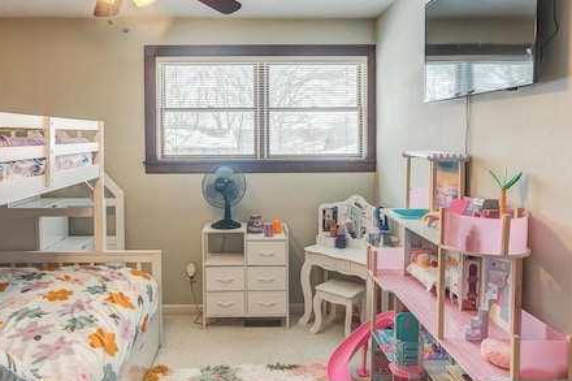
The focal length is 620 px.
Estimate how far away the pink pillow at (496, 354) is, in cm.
190.7
